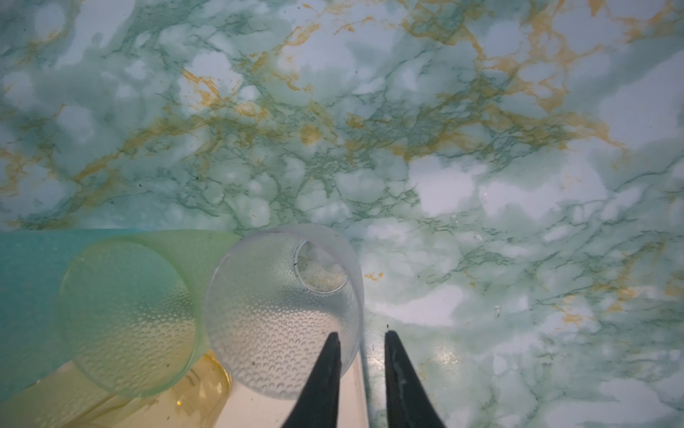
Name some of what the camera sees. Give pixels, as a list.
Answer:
- clear glass [282, 307]

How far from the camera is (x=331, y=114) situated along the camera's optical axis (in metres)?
0.18

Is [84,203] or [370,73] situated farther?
[84,203]

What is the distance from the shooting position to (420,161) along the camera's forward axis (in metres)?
0.17

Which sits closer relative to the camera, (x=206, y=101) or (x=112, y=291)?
(x=112, y=291)

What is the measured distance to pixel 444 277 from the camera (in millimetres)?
179

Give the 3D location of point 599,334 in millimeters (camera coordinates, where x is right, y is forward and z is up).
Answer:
(174, 173, -87)

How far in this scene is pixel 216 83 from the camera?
18.2cm

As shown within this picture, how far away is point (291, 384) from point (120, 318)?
11.4cm

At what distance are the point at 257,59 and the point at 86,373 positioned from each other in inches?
7.83

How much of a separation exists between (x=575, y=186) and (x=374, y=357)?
7.34 inches

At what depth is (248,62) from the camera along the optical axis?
17.9cm

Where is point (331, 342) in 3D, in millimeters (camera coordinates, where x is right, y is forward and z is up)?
(-10, 82, -43)

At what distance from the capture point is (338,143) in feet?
0.58

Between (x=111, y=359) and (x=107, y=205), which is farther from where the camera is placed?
(x=107, y=205)

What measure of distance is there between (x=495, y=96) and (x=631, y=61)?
0.296 ft

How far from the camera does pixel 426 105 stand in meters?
0.17

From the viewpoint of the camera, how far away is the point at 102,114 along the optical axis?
190mm
